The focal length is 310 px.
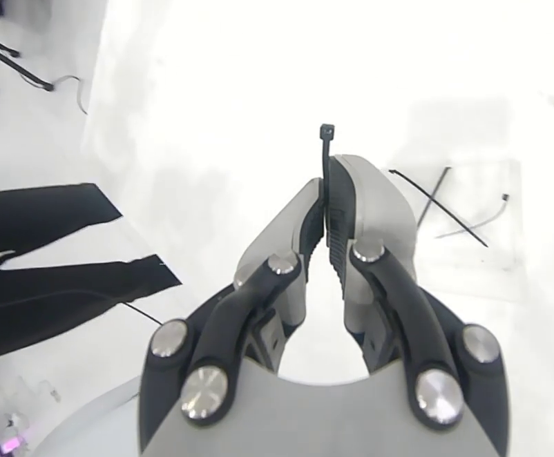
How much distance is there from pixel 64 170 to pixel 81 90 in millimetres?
591

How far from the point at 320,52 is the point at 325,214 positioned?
205mm

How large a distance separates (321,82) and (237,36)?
113 millimetres

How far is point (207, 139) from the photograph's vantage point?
1.198 feet

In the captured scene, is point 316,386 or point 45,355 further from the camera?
point 45,355

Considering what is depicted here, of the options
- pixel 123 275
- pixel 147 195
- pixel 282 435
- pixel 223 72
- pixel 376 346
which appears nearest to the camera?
pixel 282 435

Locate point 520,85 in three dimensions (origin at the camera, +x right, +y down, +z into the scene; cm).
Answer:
(16.6, -9.6, 17.3)

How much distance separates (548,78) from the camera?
163mm

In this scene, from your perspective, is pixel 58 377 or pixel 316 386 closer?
pixel 316 386

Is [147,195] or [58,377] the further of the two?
[58,377]

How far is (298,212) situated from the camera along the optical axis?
10.7 centimetres

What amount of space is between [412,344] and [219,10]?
1.192 feet

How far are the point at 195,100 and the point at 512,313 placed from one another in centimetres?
37.5

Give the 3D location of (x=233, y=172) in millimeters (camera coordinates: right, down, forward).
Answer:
(-46, -67, 354)

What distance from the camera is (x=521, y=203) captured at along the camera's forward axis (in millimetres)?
195

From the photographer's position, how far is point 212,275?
0.426 m

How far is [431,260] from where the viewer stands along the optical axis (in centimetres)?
24.7

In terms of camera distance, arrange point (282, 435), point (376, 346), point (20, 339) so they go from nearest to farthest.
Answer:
1. point (282, 435)
2. point (376, 346)
3. point (20, 339)

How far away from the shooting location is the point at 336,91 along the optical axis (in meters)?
0.254

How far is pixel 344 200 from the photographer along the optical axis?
105mm

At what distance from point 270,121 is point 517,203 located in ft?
0.750

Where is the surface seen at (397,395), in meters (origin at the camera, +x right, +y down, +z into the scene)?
(0.023, 0.031, 0.062)

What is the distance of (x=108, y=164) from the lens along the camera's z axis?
0.510m
